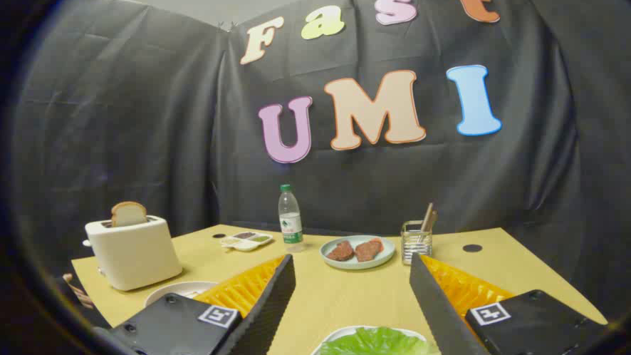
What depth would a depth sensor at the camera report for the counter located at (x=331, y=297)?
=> 43.7 cm
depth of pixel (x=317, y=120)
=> 97.3 cm
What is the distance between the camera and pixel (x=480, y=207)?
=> 67.3 cm
